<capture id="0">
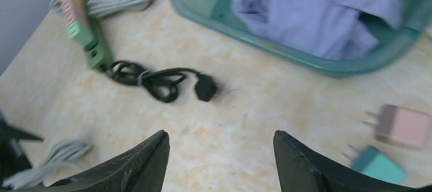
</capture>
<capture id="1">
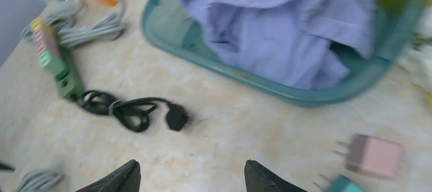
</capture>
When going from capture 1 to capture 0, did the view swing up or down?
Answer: down
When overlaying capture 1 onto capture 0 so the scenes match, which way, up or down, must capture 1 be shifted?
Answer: up
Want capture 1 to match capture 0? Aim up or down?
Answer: down
